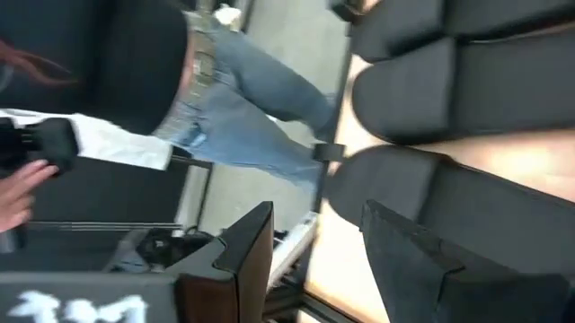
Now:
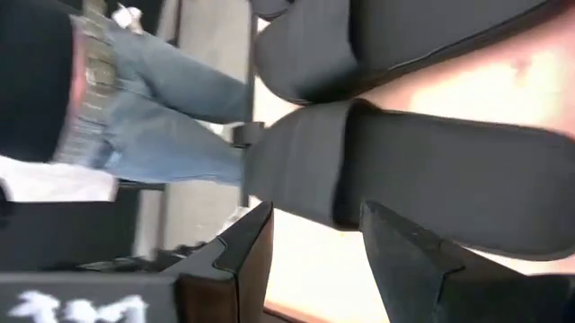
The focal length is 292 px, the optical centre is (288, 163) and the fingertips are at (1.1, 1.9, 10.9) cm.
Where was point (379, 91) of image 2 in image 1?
[458, 145]
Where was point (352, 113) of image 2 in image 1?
[438, 166]
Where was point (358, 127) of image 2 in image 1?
[439, 177]
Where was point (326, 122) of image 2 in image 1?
[412, 166]
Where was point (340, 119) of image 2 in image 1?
[425, 168]
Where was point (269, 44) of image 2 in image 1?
[366, 83]
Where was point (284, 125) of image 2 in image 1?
[369, 156]
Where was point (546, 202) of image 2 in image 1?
out of view
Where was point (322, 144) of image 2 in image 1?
[405, 184]
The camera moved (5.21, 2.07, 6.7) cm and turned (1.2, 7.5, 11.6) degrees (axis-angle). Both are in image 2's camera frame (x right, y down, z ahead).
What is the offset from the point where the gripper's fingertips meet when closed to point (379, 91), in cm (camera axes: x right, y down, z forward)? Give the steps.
Match in image 1: (458, 145)
Lens distortion: small
Corrected for the turn = (458, 145) rotated by (-1.2, -7.5, -11.6) degrees = (404, 124)
Disparity in y = 124 - 91 = 33 px
Pixels from centre = 124 - 163 = -39 px
Depth = (focal length * move down - pixels from centre * move ahead) / disparity = (292 * 2.07 - (-39) * 6.7) / 33 = (604.44 - (-261.3)) / 33 = 865.74 / 33 = 26.2 cm
Right of the camera = (x - centre x) * depth / focal length = (379 - 288) * 26.2 / 292 = 8.2 cm
Down from the camera = (y - centre y) * depth / focal length = (91 - 163) * 26.2 / 292 = -6.5 cm
Offset = (right, down, depth) - fingertips = (8.2, -6.5, 26.2) - (1.1, 1.9, 10.9) = (7.1, -8.4, 15.3) cm
If I closed now, would that point be between the fingertips? no
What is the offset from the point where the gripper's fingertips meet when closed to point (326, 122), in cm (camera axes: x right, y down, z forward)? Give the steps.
Match in image 1: (412, 166)
Lens distortion: small
Corrected for the turn = (412, 166) rotated by (-1.2, -7.5, -11.6) degrees = (368, 152)
Disparity in x = 368 - 326 = 42 px
Pixels from centre = 368 - 288 = 80 px
Depth = (focal length * move right - pixels from centre * move ahead) / disparity = (292 * 5.21 - 80 * 6.7) / 42 = (1521.32 - 536) / 42 = 985.32 / 42 = 23.5 cm
Right of the camera = (x - centre x) * depth / focal length = (326 - 288) * 23.5 / 292 = 3.1 cm
Down from the camera = (y - centre y) * depth / focal length = (122 - 163) * 23.5 / 292 = -3.3 cm
Offset = (right, down, depth) - fingertips = (3.1, -3.3, 23.5) - (1.1, 1.9, 10.9) = (2.0, -5.2, 12.6) cm
If I closed now, would that point be between the fingertips? no
